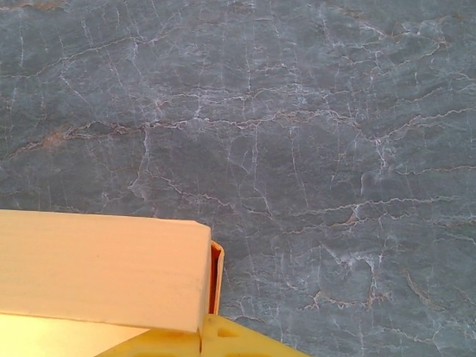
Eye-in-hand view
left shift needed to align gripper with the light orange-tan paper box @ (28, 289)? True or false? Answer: true
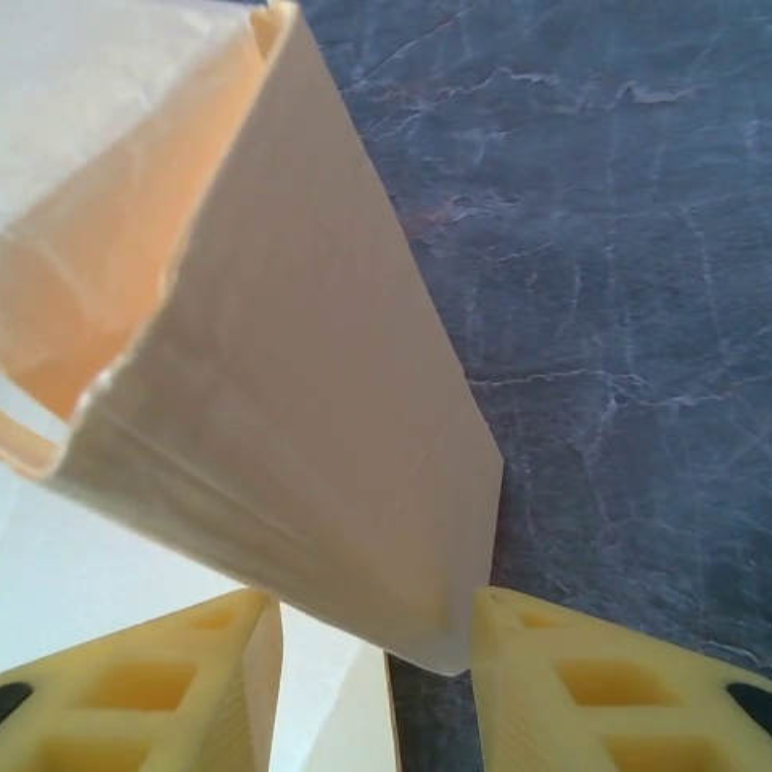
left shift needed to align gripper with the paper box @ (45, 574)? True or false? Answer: true
